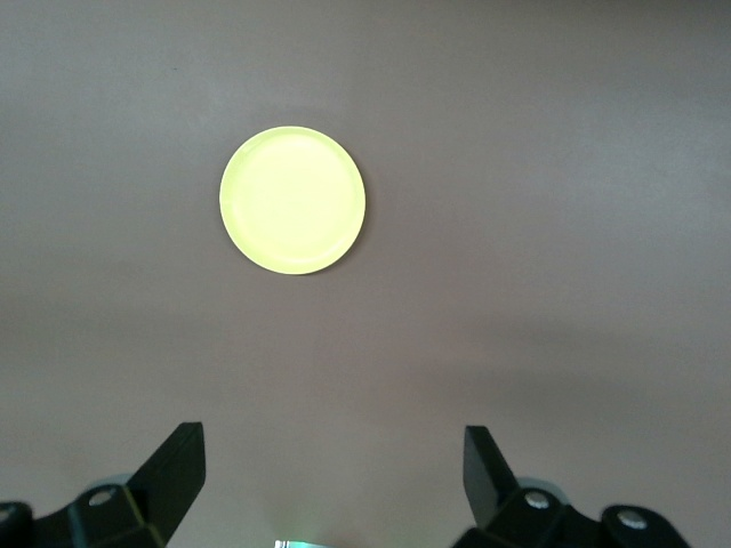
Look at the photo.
[INFO] viewer distance to the point at [418, 71]: 54 centimetres.
[INFO] line length the point at [223, 135] to the point at [418, 71]: 26 centimetres.
[INFO] the point at [480, 291] z-depth: 58 centimetres.
[INFO] Euclidean the point at [480, 291]–the point at [409, 67]: 30 centimetres.
[INFO] measured depth of the point at [409, 67]: 54 centimetres.
[INFO] distance from camera to the point at [687, 106]: 54 centimetres.
[INFO] the point at [223, 135] z distance from camera: 56 centimetres.
